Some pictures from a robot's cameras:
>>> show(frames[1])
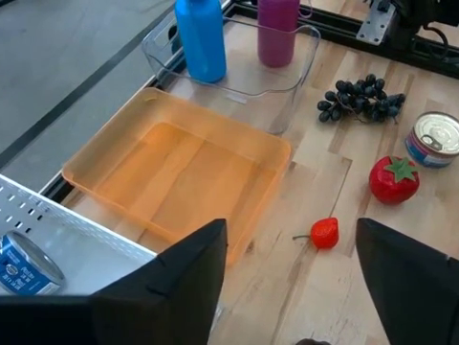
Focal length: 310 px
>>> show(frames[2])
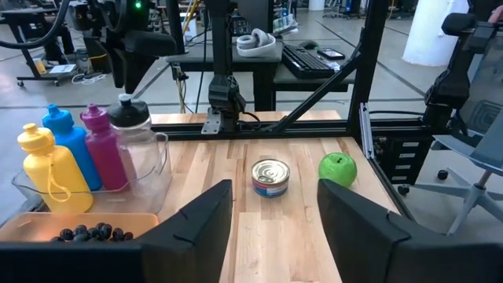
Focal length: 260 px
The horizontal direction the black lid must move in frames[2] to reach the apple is right.
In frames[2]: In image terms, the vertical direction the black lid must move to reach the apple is down.
